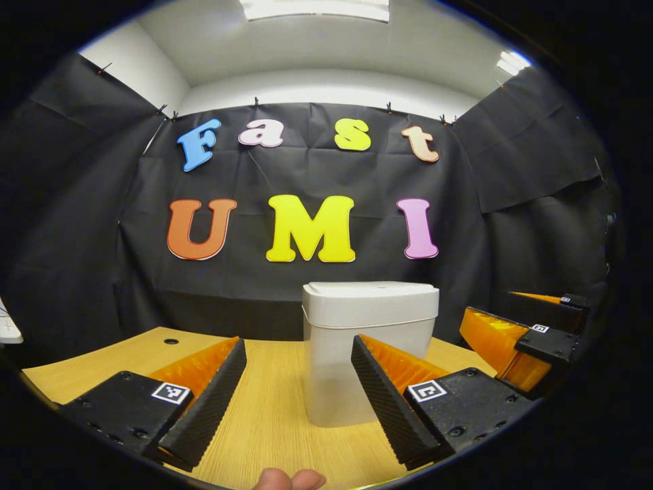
is the camera less than 35 cm away from the garbage bin at pixel (335, 364)
Return a boolean. Answer: true
What's the distance to the spot at (255, 392) from the camera position? Use a full sentence. Answer: In camera coordinates, the spot at (255, 392) has a depth of 32.6 cm.
Okay, the spot at (232, 227) versus the spot at (326, 369): which one's closer to the camera? Use a full sentence. Answer: Of the two, the spot at (232, 227) and the spot at (326, 369), the one nearest the camera is the spot at (326, 369).
Which is farther away in this picture, the spot at (136, 354) or the spot at (307, 142)? Use a full sentence. Answer: Comparing the spot at (307, 142) and the spot at (136, 354), the more distant object is the spot at (307, 142).
How far back from the lens is the spot at (154, 367)? Use a full sentence. Answer: The spot at (154, 367) has a depth from the camera of 30.0 cm.
How far does the camera sit from the spot at (183, 143)? Use a full sentence. Answer: The spot at (183, 143) is at a depth of 78.2 cm.
